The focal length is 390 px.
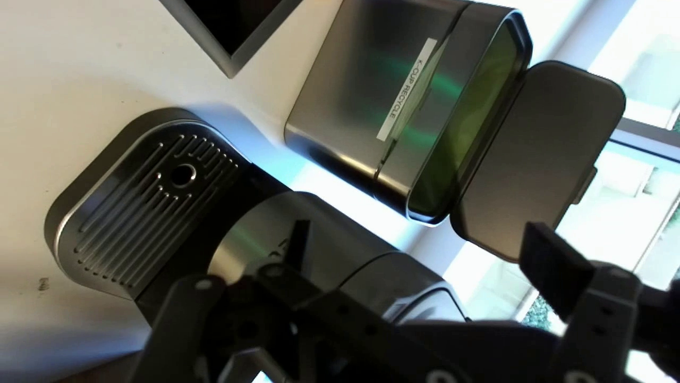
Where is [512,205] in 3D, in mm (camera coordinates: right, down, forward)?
(198, 14, 454)

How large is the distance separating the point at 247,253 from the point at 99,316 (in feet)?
1.03

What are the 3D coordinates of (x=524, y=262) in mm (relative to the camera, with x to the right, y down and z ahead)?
(73, 28, 158)

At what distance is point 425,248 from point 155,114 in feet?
2.61

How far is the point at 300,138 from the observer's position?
0.51 meters

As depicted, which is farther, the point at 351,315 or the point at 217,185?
the point at 217,185

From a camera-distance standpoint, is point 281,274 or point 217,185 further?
point 217,185

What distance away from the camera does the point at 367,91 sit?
1.474ft

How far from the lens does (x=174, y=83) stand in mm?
394

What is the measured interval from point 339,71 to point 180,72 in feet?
0.60

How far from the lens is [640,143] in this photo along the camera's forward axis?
1.08m

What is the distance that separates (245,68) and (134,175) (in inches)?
6.66

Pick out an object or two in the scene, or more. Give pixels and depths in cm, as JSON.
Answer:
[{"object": "bin", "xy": [542, 149], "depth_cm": 44.6}]

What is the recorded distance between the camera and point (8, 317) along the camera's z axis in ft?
1.24

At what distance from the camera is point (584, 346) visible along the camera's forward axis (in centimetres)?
7.9

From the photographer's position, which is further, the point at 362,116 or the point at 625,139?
the point at 625,139

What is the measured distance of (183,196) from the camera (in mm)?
419

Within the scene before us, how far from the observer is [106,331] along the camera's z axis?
46.0cm
